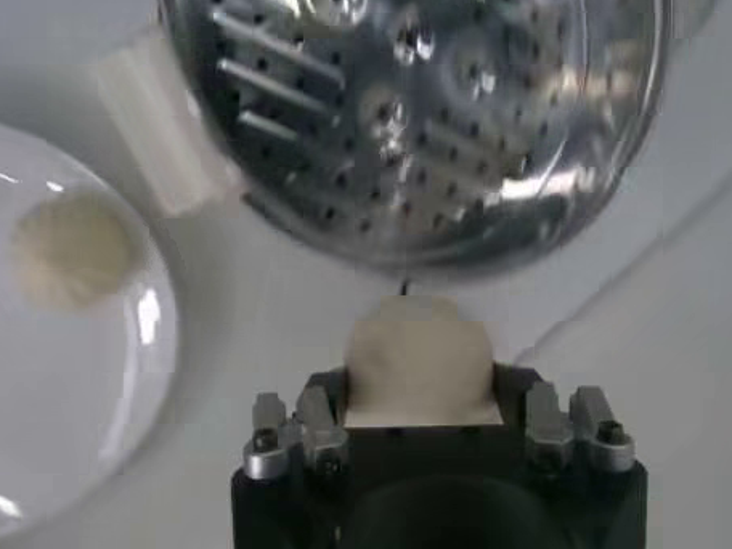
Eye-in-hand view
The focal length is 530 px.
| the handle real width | 3.9 cm |
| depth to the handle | 25.0 cm |
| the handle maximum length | 7.9 cm |
